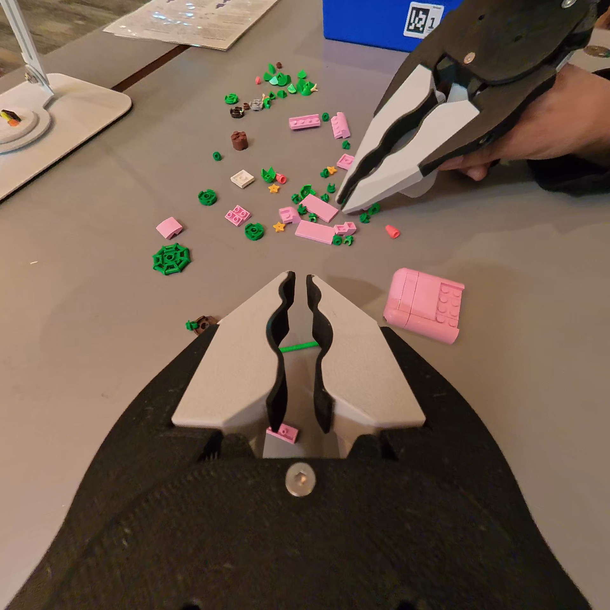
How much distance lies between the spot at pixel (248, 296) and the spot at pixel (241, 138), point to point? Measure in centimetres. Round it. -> About 18 cm.
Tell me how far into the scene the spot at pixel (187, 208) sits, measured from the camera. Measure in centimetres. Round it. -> About 23 cm.
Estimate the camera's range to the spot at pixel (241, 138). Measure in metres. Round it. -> About 0.26 m.
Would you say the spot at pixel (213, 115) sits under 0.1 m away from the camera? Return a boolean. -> False
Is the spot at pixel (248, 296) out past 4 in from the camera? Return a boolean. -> True
